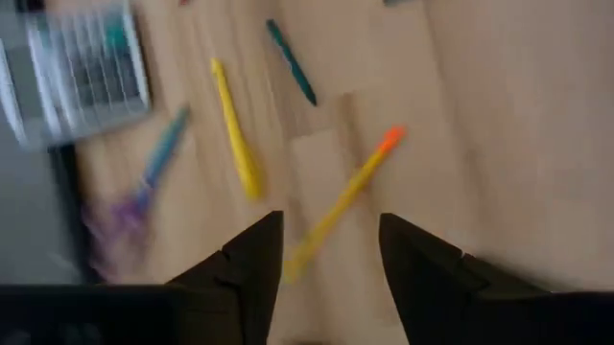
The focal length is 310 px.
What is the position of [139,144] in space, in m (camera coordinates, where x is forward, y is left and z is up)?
(0.326, 0.179, 0.033)

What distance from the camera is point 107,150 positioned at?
0.339 metres

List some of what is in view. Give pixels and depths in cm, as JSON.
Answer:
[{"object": "bright yellow pen", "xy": [235, 129], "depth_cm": 28.6}, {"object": "pencil", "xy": [338, 203], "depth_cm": 27.0}]

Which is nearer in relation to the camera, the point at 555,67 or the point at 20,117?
the point at 555,67

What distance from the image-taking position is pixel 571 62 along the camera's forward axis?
21.8 cm

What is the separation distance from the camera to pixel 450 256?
72 mm

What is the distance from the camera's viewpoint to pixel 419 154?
9.83 inches

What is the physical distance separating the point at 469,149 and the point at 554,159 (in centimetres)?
5.8

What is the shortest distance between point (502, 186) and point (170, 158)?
11.84 inches

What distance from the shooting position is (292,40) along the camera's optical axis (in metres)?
0.275

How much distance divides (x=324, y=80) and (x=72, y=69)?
266 mm

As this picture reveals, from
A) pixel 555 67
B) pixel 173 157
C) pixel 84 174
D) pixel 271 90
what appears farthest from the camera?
pixel 84 174

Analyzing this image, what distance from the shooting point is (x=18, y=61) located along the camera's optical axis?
0.320 meters

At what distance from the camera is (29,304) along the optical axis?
34 mm

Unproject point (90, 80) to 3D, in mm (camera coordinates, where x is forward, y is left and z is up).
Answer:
(316, 225, 97)

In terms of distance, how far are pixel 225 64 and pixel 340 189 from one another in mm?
160

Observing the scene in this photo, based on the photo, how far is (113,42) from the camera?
1.024 feet

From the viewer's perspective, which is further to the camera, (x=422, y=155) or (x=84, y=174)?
(x=84, y=174)
